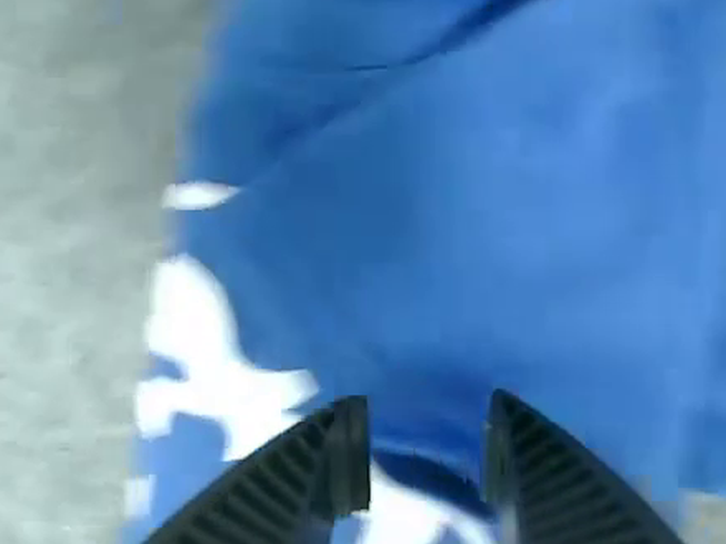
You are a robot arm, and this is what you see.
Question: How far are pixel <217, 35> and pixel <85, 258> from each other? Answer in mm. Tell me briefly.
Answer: ~67 millimetres

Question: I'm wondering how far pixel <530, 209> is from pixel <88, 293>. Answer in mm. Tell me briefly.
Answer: About 116 millimetres, straight-line.

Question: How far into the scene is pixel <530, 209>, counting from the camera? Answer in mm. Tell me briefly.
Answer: It's about 176 millimetres away.

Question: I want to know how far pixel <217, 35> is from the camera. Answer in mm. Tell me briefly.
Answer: I'd estimate 182 millimetres.

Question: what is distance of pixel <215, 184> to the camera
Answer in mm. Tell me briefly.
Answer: Pixel <215, 184> sits about 182 millimetres away.

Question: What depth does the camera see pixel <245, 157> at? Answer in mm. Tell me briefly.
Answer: Somewhere near 181 millimetres.

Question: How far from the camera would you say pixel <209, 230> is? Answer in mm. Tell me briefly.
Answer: About 182 millimetres from the camera.

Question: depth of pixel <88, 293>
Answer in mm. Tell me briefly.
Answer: It's 201 millimetres away.

